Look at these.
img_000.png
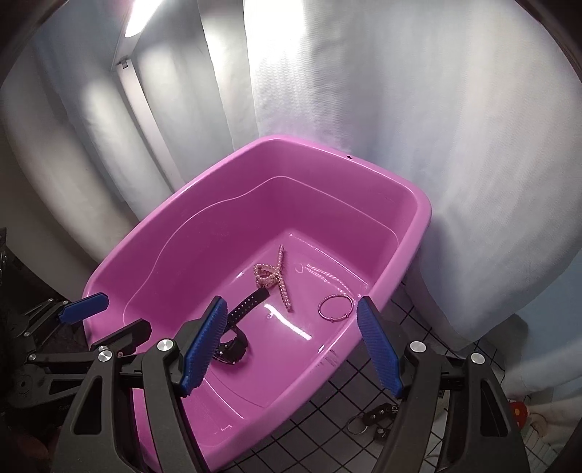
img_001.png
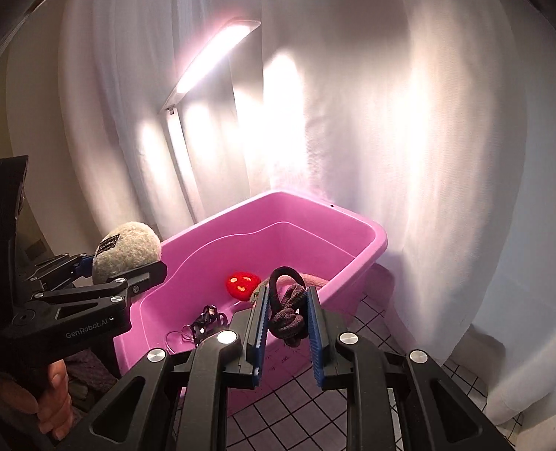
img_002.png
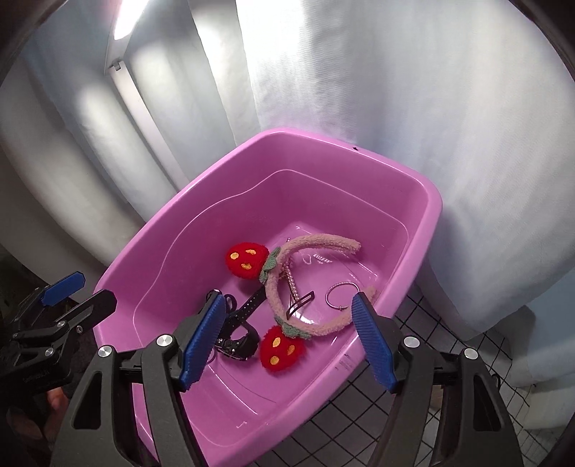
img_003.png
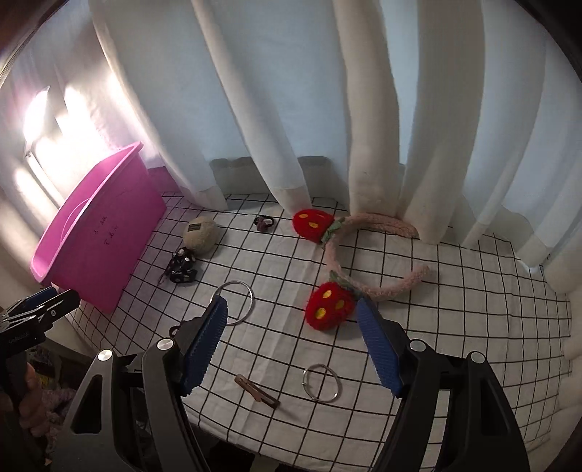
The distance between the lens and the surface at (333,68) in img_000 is sixteen centimetres.
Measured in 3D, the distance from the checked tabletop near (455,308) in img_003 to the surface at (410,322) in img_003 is eight centimetres.
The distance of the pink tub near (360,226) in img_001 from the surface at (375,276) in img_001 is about thirteen centimetres.
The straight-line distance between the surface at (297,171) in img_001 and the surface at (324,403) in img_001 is thirty-seven centimetres.
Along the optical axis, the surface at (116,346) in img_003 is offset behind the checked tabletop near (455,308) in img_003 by five centimetres.
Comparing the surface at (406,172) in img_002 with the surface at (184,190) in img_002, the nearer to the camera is the surface at (406,172) in img_002.
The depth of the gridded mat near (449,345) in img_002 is twenty-five centimetres.
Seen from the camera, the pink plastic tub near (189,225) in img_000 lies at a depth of twenty-eight centimetres.
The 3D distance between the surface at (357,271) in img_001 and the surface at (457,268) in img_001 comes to eleven centimetres.
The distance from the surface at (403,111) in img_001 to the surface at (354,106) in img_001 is eight centimetres.
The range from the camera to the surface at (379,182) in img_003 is twenty-seven centimetres.
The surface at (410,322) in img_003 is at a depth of twenty-six centimetres.
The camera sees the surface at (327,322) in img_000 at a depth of thirty-two centimetres.
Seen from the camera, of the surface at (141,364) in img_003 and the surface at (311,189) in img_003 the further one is the surface at (311,189) in img_003.
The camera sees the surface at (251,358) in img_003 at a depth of twenty-seven centimetres.
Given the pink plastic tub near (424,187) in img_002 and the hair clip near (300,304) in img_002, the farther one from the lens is the hair clip.
